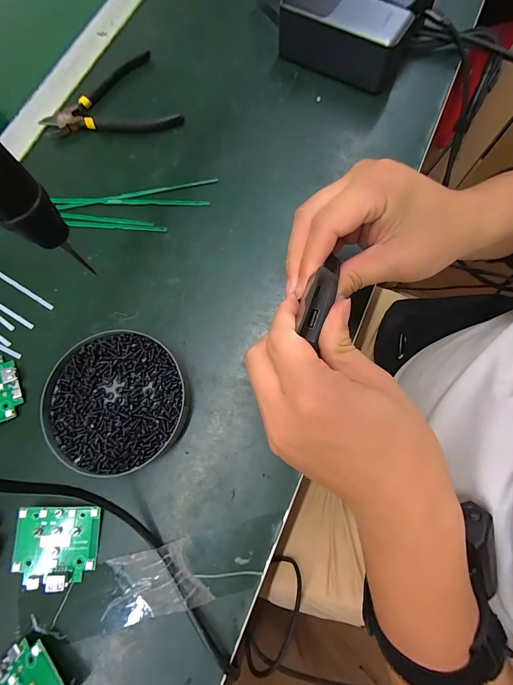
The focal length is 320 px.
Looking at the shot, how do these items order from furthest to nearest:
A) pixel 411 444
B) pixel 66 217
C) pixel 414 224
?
1. pixel 66 217
2. pixel 414 224
3. pixel 411 444

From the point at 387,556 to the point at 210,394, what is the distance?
0.16 meters

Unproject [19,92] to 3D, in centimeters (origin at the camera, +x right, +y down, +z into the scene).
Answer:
(-52.7, -55.4, 70.7)

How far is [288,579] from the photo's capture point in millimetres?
376

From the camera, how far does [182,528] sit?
24.6cm

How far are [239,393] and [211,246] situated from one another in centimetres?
14.6

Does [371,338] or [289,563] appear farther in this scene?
[371,338]

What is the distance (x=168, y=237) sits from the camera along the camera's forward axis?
0.32m

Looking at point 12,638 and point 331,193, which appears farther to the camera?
point 12,638

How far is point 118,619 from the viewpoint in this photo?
232mm

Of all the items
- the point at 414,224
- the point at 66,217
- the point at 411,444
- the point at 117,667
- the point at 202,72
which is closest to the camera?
the point at 411,444

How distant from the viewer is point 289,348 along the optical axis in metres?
0.17

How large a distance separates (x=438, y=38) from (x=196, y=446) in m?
0.50

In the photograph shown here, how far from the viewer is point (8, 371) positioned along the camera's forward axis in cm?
27.5

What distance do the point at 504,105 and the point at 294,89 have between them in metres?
0.41

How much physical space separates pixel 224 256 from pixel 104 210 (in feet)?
0.45

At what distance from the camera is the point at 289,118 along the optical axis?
1.137ft

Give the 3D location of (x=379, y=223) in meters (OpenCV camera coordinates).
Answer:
(0.077, -0.074, 0.198)

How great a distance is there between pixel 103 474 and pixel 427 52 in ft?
1.78

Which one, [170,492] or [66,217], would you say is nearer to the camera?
[170,492]

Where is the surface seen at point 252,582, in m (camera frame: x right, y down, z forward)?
(-0.003, 0.176, 0.233)

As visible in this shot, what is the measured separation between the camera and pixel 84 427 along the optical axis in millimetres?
253

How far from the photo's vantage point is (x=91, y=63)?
0.39 metres
